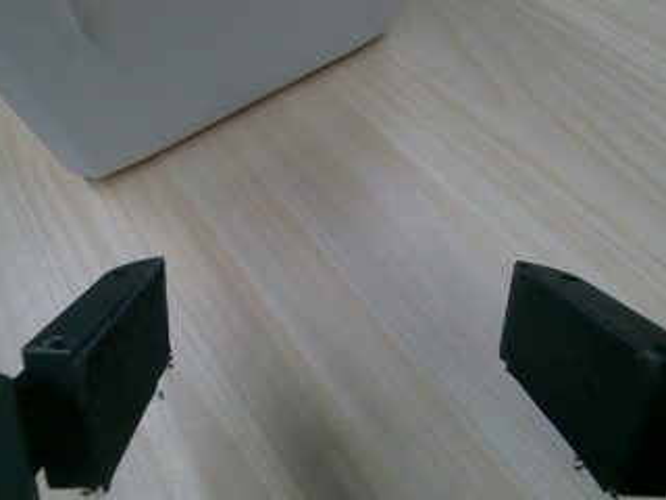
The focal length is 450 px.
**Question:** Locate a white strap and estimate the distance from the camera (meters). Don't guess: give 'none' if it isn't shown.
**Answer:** none

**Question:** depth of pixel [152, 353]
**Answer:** 0.088 meters

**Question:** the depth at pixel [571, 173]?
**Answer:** 0.186 meters

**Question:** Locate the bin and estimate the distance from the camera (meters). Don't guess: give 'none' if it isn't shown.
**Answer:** [163, 63], 0.143 meters

